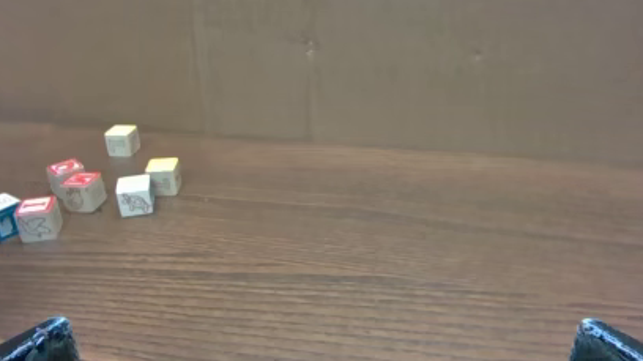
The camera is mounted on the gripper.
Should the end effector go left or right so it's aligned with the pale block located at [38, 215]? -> Left
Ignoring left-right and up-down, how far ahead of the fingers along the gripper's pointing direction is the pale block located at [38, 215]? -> 31.9 cm
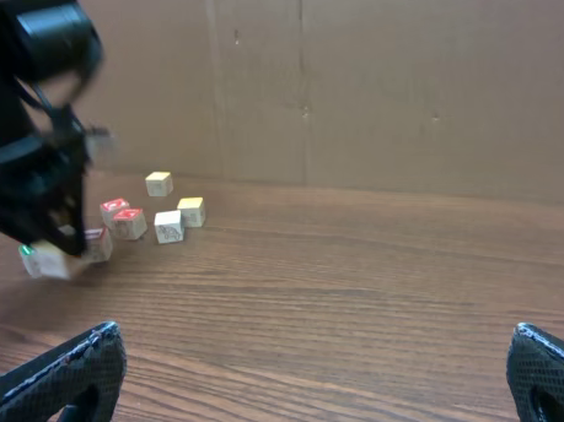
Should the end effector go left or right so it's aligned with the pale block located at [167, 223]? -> Left
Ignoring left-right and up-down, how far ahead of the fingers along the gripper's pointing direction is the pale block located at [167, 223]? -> 35.7 cm
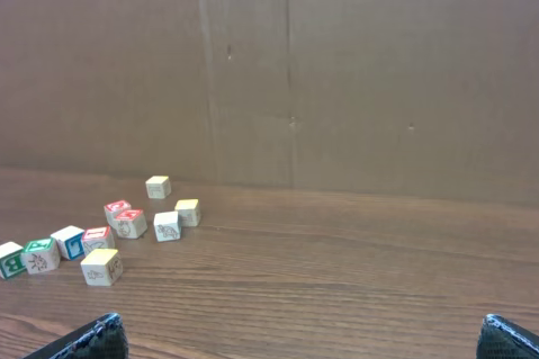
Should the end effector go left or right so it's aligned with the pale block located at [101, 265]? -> Left
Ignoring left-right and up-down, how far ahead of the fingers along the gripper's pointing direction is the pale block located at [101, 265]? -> 26.1 cm
